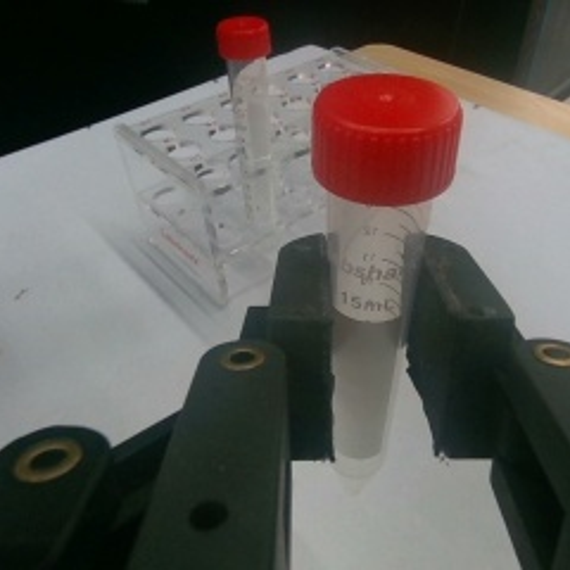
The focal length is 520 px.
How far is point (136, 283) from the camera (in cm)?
28.2
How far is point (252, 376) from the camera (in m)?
0.069
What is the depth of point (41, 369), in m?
0.241
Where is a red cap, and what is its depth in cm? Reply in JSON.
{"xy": [385, 117], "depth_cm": 6.3}
